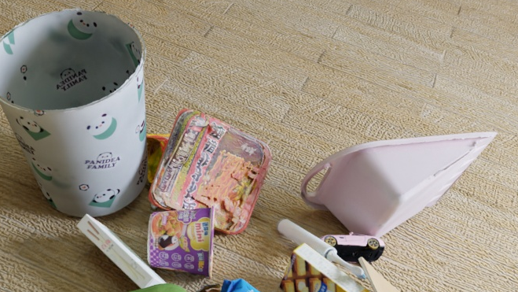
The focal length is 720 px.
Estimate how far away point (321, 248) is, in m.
1.104
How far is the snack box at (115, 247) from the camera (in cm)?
107.4
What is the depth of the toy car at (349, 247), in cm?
117.3
